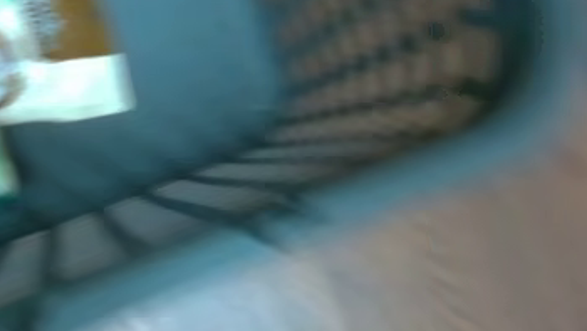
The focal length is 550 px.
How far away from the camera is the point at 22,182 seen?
1.265 ft

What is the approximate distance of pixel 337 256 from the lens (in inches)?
20.11

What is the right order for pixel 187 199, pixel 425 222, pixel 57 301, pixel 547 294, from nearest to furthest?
pixel 57 301 → pixel 187 199 → pixel 425 222 → pixel 547 294

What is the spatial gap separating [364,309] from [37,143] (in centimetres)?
32.4

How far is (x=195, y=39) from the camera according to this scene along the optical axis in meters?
0.45

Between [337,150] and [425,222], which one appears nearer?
[337,150]

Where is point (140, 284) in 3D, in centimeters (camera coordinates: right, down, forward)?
(-5.4, 4.1, 18.3)

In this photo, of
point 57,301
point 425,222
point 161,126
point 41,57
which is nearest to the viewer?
point 57,301

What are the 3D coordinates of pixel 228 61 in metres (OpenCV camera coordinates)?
(-0.055, -0.086, 0.454)

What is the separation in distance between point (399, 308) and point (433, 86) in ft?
0.93

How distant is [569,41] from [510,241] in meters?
0.37

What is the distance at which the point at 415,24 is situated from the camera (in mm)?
318

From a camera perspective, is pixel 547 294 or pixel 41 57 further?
pixel 547 294

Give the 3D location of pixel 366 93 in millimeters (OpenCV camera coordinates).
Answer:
(46, -46, 367)

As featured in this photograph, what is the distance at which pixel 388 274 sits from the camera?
1.733ft

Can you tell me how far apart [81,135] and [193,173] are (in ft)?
0.30

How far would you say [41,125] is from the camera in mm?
393

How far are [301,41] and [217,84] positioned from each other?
3.02 inches

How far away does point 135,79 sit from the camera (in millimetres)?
423

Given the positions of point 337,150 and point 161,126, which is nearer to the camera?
point 337,150

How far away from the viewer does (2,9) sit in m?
0.36

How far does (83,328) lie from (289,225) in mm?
81

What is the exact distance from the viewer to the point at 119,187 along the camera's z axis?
410mm
